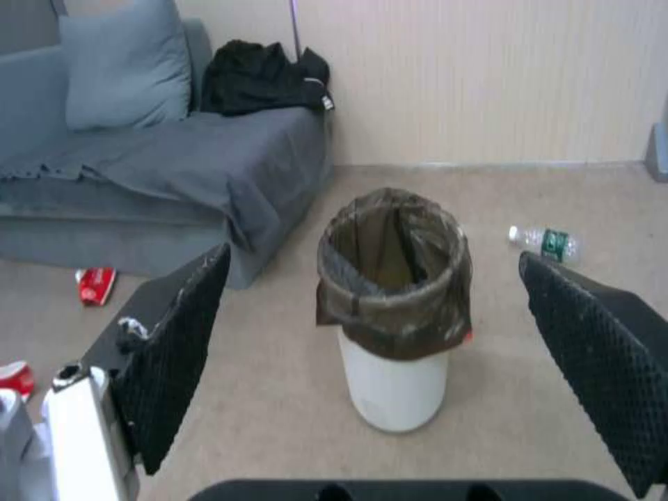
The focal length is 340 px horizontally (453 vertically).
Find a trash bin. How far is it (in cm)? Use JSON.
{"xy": [395, 270], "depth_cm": 71.8}
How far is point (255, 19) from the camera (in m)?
1.473
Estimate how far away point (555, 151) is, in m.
1.303
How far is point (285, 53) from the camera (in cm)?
148.1
